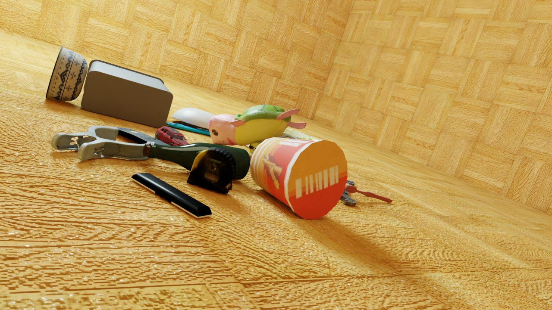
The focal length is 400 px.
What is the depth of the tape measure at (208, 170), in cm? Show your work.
Edge pixels: (192, 162), (234, 175)
Physical span across the view ≈ 6.5 cm
Span in the image = sqrt((234 - 192)^2 + (175 - 162)^2) = 44 px
Depth = focal length * physical span / span in the image = 400 * 6.5 / 44 = 59.1 cm
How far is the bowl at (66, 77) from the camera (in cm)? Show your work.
Edge pixels: (76, 53), (60, 100)
Physical span across the view ≈ 10.7 cm
Span in the image = sqrt((76 - 60)^2 + (100 - 53)^2) = 50 px
Depth = focal length * physical span / span in the image = 400 * 10.7 / 50 = 85.6 cm
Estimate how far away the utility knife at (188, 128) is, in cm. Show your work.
Edge pixels: (166, 123), (209, 133)
Physical span across the view ≈ 11.5 cm
Span in the image = sqrt((209 - 166)^2 + (133 - 123)^2) = 44 px
Depth = focal length * physical span / span in the image = 400 * 11.5 / 44 = 104.5 cm
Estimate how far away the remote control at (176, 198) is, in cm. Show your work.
Edge pixels: (134, 174), (208, 216)
Physical span across the view ≈ 10.8 cm
Span in the image = sqrt((208 - 134)^2 + (216 - 174)^2) = 85 px
Depth = focal length * physical span / span in the image = 400 * 10.8 / 85 = 50.8 cm
